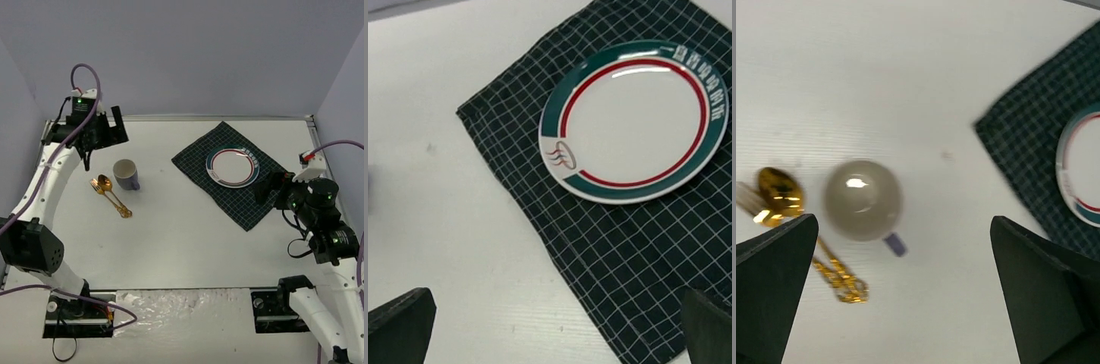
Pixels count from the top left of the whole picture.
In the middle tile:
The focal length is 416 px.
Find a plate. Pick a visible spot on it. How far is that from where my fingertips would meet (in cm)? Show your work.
Where the fingertips would meet: at (554, 295), depth ≈ 14.9 cm
Plate: at (634, 120), depth ≈ 45.0 cm
Forward = object depth - fingertip depth = 45.0 - 14.9 = 30.1 cm
Right of the fingertips ≈ 8.7 cm
Down from the fingertips ≈ -14.8 cm
Total distance = √(forward² + right² + down²) = √(30.1² + 8.7² + (-14.8)²) = 34.7 cm
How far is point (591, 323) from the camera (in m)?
0.401
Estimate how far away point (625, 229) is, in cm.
41.5
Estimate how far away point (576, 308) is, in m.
0.411
